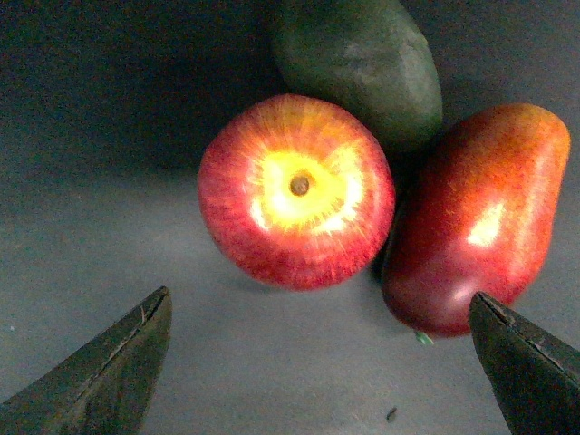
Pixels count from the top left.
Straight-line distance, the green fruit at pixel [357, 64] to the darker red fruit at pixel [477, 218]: 7.6 cm.
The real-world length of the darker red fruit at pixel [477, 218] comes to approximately 11.0 cm.
